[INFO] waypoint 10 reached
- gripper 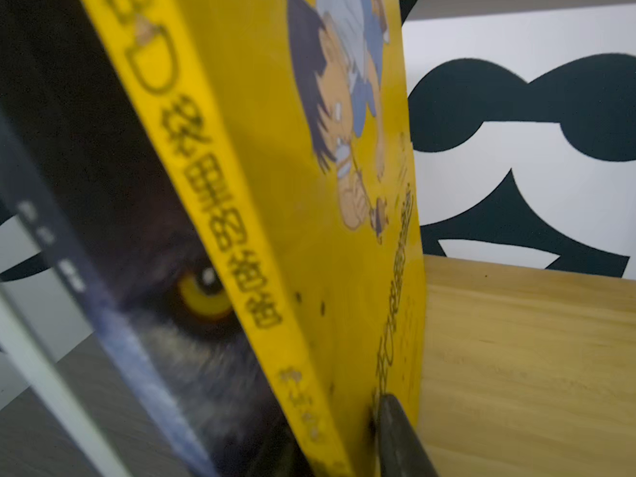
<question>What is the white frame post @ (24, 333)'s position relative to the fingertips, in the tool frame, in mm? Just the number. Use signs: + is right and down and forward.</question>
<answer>-63, -40, -12</answer>
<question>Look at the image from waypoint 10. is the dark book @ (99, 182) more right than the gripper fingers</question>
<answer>no</answer>
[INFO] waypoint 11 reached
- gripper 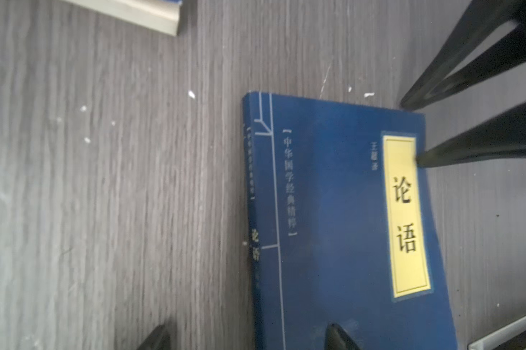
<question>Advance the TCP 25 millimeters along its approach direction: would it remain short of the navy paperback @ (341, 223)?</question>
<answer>yes</answer>
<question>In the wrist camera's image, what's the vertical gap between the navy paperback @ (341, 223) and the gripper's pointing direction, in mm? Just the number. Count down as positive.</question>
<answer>-20</answer>
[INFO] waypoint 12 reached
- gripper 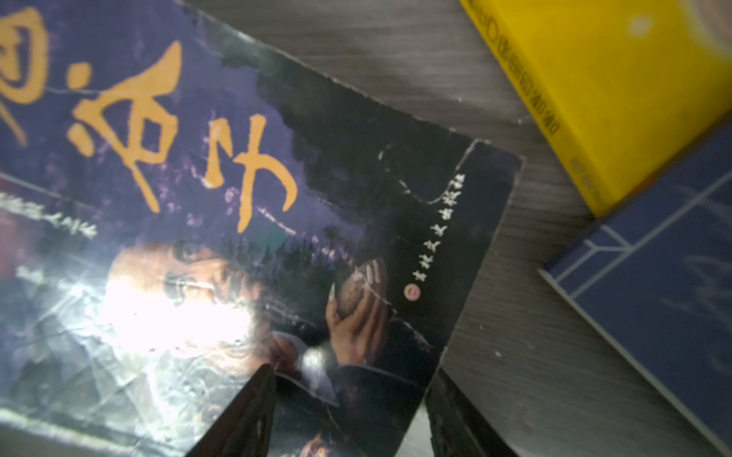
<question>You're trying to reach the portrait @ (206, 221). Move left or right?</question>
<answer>left</answer>
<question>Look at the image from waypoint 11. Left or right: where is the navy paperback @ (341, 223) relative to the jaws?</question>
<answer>right</answer>
